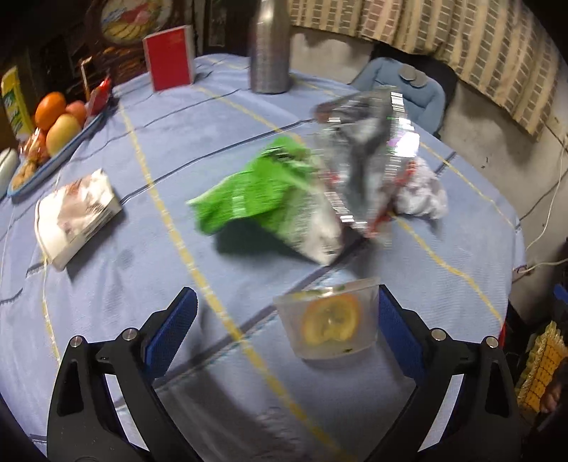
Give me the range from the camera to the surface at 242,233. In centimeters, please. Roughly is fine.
Roughly 16 cm
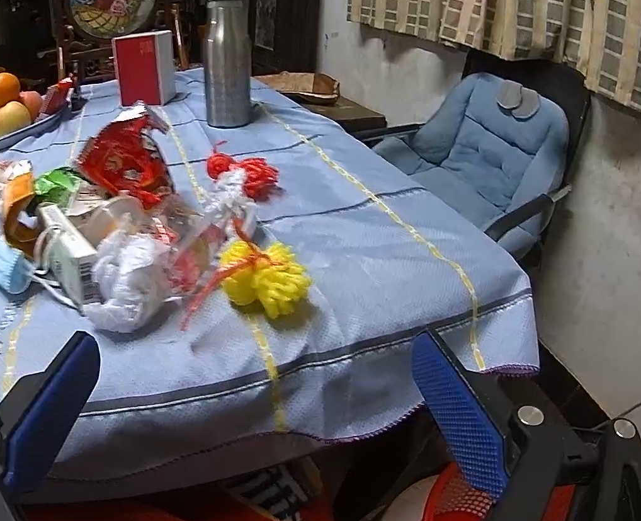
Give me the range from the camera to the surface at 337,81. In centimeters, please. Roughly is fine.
Roughly 180 cm
